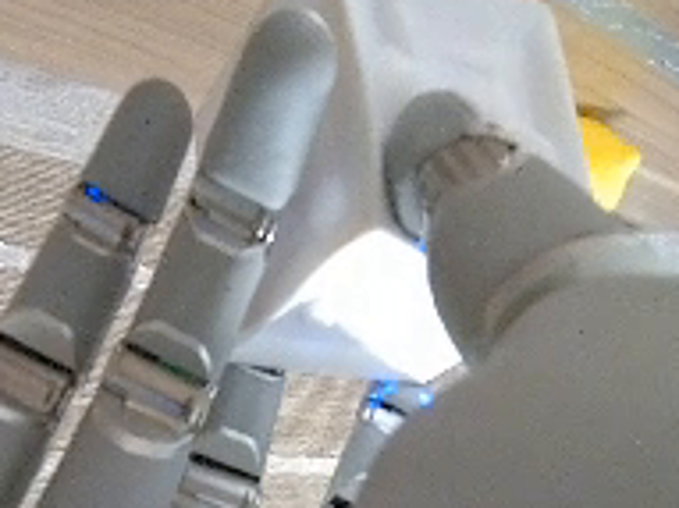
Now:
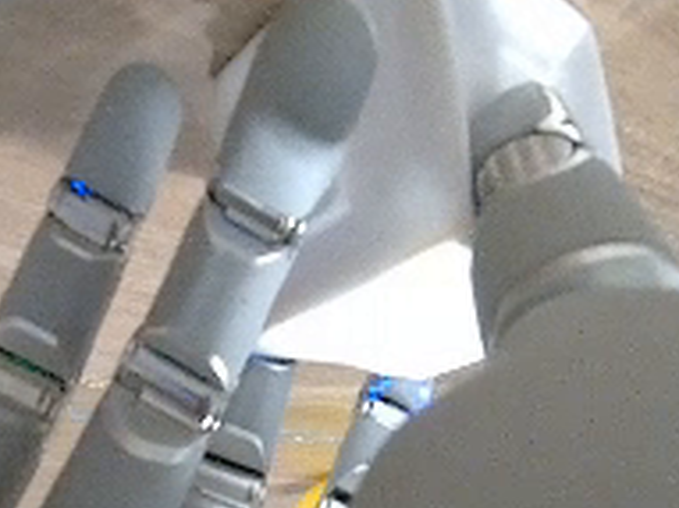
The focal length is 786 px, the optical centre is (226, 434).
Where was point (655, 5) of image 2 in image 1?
out of view
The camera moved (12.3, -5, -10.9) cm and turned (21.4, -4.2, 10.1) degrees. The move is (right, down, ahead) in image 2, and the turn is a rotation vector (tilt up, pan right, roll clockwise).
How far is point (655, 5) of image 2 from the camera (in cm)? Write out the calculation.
Same point in image 1: out of view, so can't triangulate
Depth ≈ 14.1 cm
